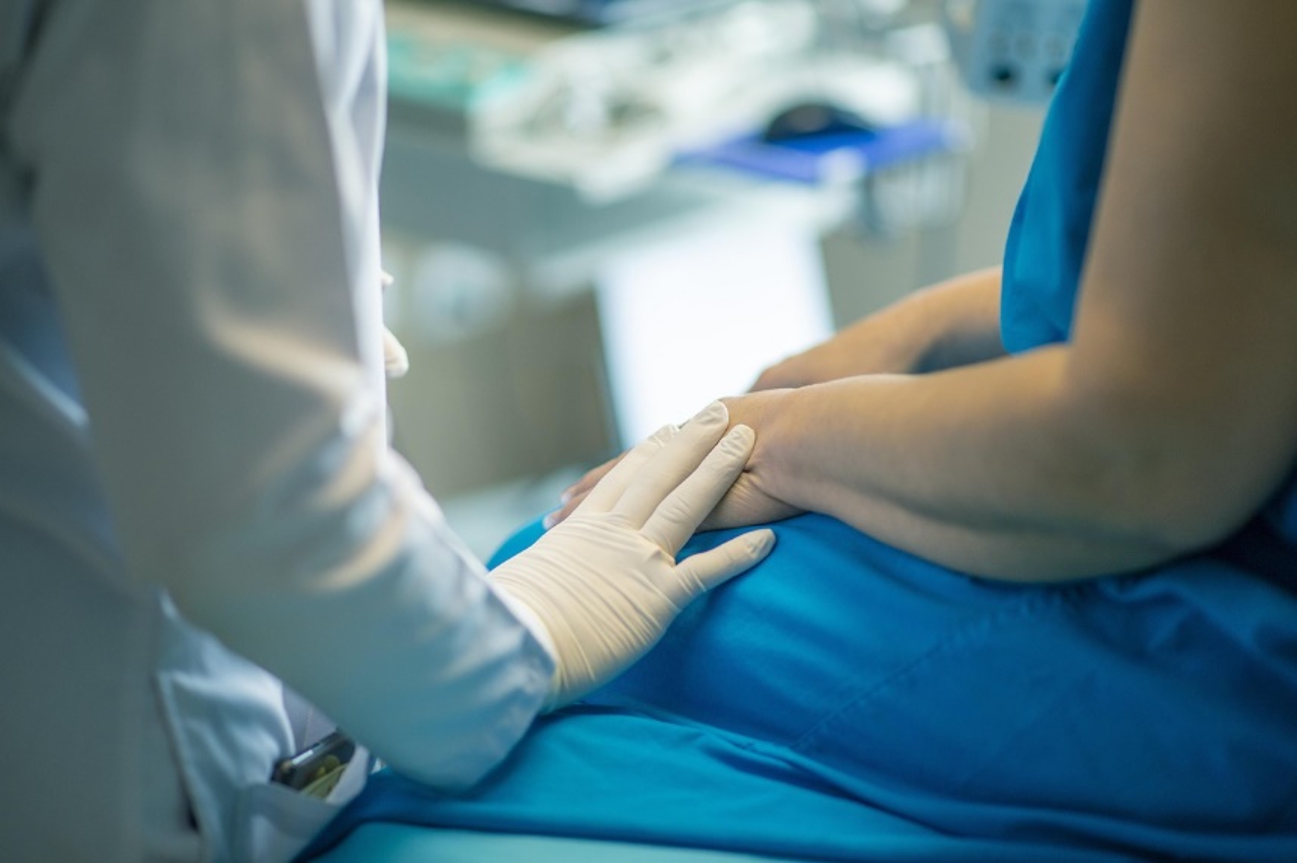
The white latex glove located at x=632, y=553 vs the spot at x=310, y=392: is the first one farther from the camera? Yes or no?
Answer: Yes
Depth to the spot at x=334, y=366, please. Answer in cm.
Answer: 99.6 cm
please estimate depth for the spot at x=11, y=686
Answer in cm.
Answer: 107.4 cm
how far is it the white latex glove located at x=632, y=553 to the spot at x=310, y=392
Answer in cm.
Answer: 22.9 cm
